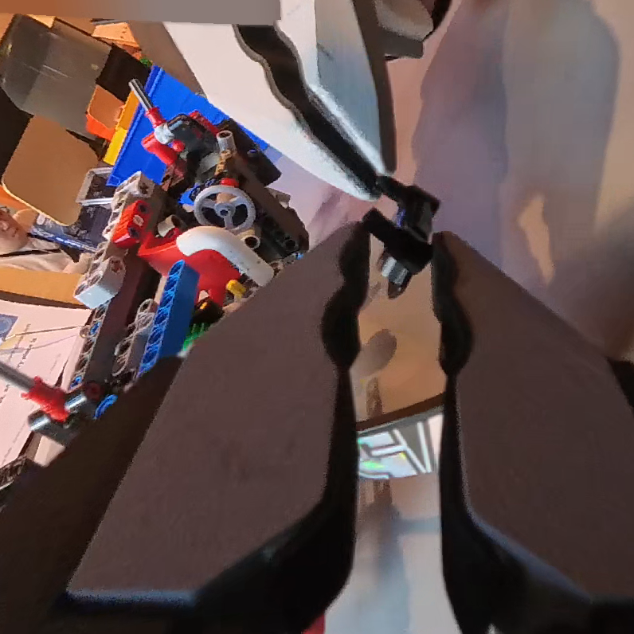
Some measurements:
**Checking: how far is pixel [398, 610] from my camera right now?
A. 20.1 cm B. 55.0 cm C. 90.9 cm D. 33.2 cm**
A

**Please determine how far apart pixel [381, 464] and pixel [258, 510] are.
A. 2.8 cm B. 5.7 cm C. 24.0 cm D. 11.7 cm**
D

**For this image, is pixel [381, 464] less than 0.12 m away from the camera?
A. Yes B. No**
B

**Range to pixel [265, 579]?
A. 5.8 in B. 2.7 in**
B

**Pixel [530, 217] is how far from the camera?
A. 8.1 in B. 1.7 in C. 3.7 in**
A

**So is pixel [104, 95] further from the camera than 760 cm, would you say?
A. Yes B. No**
B

